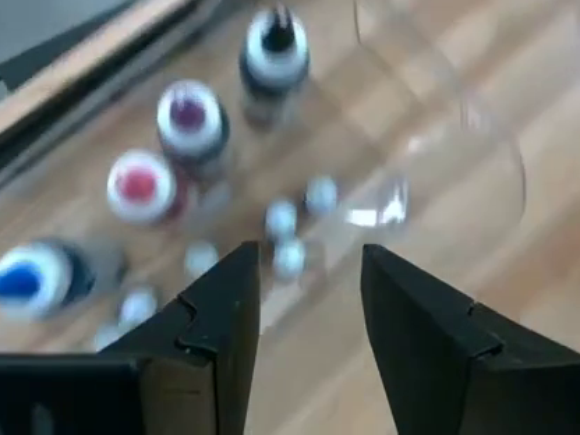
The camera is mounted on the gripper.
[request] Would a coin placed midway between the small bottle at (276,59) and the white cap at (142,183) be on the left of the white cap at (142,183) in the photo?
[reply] no
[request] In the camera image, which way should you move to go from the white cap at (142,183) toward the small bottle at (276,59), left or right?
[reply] right
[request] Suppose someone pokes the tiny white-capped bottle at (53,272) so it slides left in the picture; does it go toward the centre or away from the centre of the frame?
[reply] away from the centre
